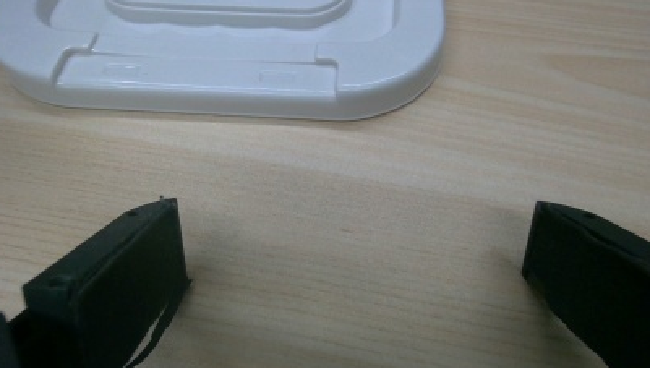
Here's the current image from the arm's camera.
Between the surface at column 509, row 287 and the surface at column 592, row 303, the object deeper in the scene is the surface at column 509, row 287.
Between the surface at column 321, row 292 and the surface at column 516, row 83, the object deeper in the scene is the surface at column 516, row 83.
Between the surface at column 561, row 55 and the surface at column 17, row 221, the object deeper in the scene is the surface at column 561, row 55.
